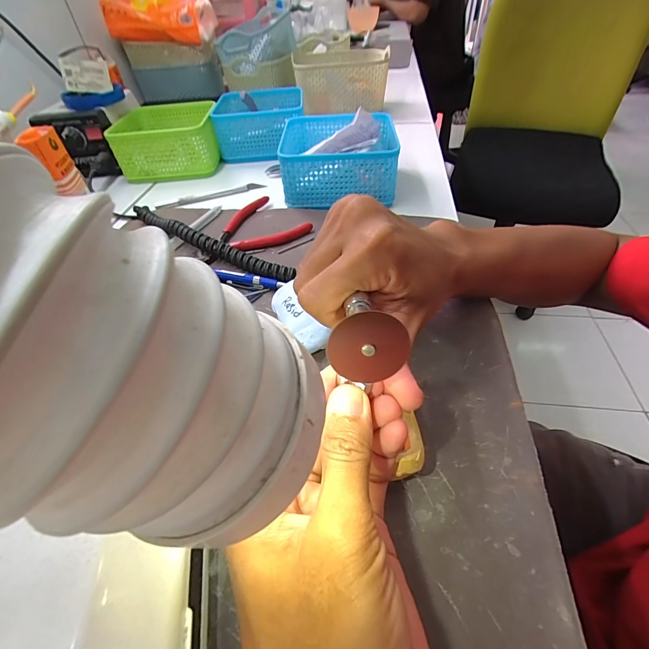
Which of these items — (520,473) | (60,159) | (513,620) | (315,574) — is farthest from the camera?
(60,159)

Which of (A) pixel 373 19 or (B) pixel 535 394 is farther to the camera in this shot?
(A) pixel 373 19

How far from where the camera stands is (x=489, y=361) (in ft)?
0.773

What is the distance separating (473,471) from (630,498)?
32.0 cm

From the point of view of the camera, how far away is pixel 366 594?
0.098m

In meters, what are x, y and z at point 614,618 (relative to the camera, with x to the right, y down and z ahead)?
(0.258, 0.261, 0.304)

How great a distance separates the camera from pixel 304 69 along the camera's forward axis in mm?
557

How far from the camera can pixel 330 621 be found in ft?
0.308

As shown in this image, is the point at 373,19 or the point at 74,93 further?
the point at 373,19

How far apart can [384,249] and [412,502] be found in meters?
0.130

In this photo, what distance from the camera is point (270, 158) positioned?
0.502 m

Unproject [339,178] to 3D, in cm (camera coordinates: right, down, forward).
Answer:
(1.6, -15.7, 36.8)

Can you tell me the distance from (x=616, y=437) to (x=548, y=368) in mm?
247

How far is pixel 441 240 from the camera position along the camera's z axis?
0.736ft

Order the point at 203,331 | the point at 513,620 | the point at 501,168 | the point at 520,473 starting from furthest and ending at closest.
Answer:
the point at 501,168, the point at 520,473, the point at 513,620, the point at 203,331

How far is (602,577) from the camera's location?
33.0 cm

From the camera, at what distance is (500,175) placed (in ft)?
3.860

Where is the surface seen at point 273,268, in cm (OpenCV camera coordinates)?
(-4.5, -4.9, 30.4)

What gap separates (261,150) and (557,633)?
549mm

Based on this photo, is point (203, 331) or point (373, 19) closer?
point (203, 331)

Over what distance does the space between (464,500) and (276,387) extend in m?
0.150

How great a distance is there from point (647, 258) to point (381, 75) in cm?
50.3

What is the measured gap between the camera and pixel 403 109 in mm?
635
